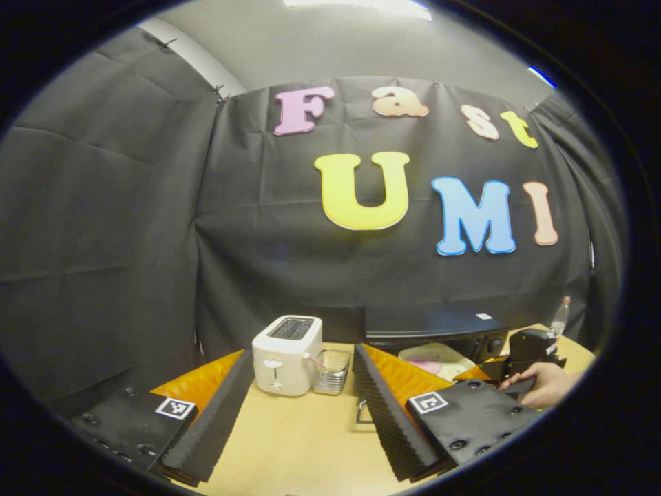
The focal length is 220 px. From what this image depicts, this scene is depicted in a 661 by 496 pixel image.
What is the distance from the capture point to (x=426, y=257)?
0.719m

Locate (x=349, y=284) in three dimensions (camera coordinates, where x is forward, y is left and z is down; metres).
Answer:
(0.749, -0.067, 0.143)

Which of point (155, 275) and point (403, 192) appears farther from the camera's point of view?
point (403, 192)

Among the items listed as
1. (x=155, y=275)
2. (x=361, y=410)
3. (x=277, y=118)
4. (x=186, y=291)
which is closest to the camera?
(x=361, y=410)

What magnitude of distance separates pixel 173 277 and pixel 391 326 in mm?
681

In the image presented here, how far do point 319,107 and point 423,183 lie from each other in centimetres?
65.1

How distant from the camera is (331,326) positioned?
747 mm

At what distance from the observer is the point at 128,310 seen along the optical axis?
401 millimetres

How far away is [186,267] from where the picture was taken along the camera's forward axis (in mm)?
664

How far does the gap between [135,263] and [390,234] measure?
32.65 inches

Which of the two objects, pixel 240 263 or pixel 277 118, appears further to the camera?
pixel 277 118

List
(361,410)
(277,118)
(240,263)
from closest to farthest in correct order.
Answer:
1. (361,410)
2. (240,263)
3. (277,118)

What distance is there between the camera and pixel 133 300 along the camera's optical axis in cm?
42.8

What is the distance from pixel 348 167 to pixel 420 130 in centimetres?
40.3

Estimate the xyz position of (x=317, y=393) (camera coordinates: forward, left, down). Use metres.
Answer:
(0.434, 0.016, 0.405)

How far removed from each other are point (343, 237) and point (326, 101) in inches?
31.53

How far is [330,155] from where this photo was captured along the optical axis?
0.810 meters

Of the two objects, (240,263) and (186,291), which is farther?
(240,263)

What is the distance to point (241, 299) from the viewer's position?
2.595 feet

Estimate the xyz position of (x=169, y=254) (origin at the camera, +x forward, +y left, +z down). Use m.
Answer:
(0.592, 0.535, 0.024)

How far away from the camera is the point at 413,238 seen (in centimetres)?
73.1

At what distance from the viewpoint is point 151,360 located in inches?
16.65

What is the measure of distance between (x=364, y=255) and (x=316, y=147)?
0.533 metres
